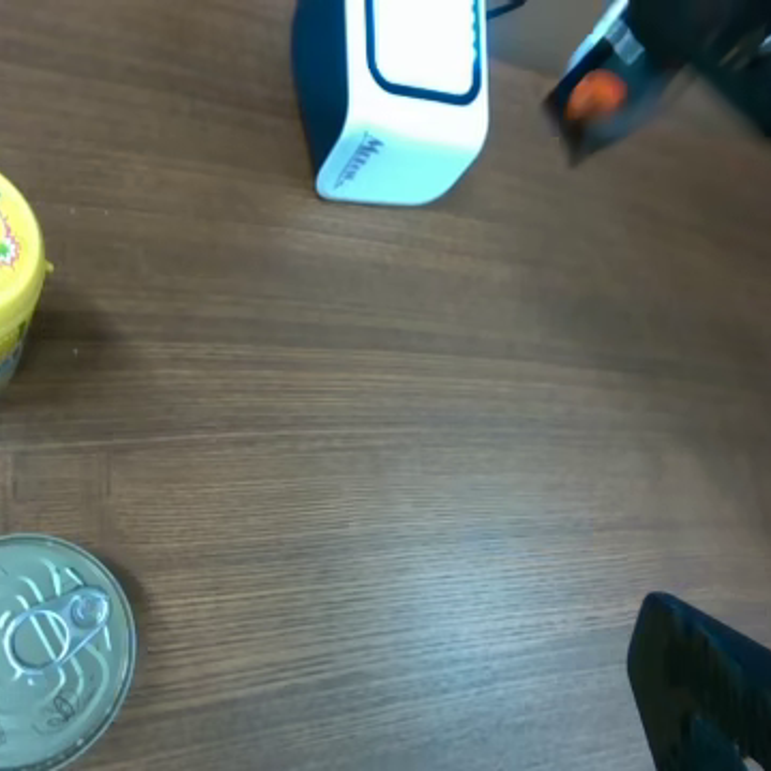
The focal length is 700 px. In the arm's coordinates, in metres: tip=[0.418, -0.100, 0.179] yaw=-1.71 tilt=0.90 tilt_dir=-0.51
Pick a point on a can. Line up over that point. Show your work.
Can: at (20, 656)
Going straight down, the gripper lands at: (82, 639)
Error right in the image ≈ -0.019 m
Error up in the image ≈ -0.006 m
Image right, in the arm's axes = (cos(yaw), sin(yaw)) = (cos(-1.71), sin(-1.71)) = (-0.139, -0.990)
Image up, in the arm's axes = (-sin(yaw), cos(yaw)) = (0.990, -0.139)
Move = error right × image right + error up × image up = -0.019 × (-0.139, -0.990) + (-0.006) × (0.990, -0.139) = (-0.003, 0.020) m
New position = tip + move = (0.418, -0.100) + (-0.003, 0.020) = (0.415, -0.080) m
Length of the move = √((-0.003)² + 0.020²) = 0.02022 m
Already lined up (within 0.02 m)? 0.02022 ≥ 0.02, so no
